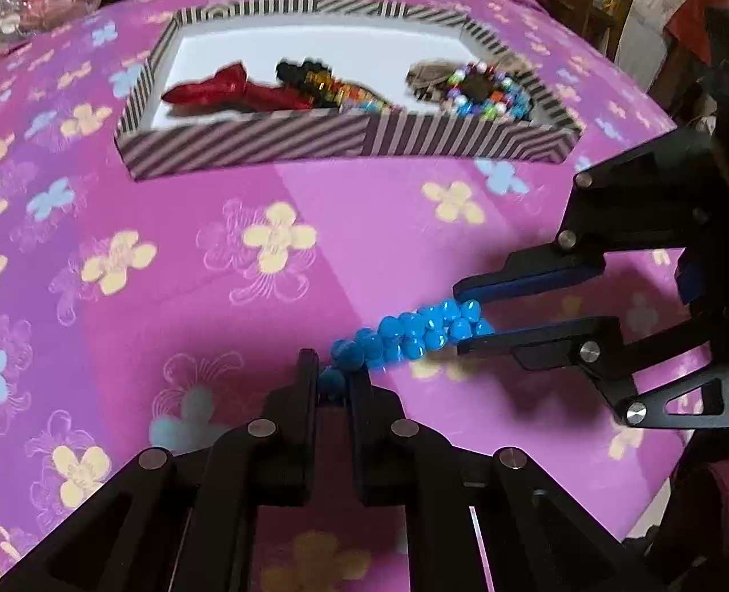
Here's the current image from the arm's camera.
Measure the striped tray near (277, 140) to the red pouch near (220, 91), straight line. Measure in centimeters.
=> 7.1
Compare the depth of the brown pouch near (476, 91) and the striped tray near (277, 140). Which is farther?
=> brown pouch
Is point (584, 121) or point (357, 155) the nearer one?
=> point (357, 155)
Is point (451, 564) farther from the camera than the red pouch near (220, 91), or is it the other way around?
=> red pouch near (220, 91)
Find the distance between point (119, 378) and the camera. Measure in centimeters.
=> 13.0
